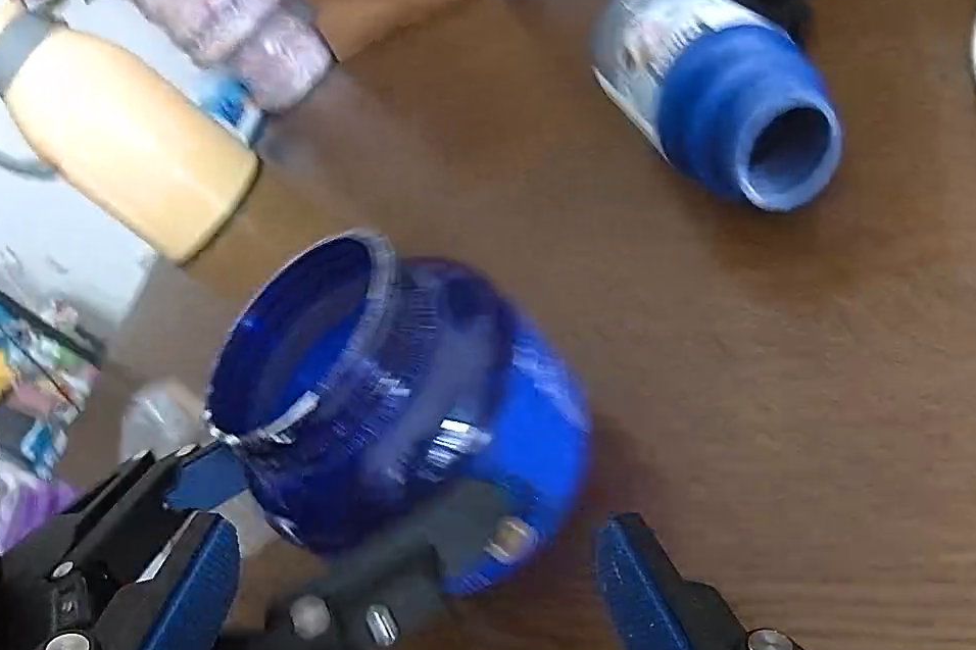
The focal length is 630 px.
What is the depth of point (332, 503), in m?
0.143
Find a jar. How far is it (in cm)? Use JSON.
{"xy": [374, 378], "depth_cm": 13.9}
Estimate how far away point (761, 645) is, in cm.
7.0
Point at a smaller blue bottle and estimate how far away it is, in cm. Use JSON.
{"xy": [709, 79], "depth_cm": 16.0}
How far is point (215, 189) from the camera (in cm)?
54.9
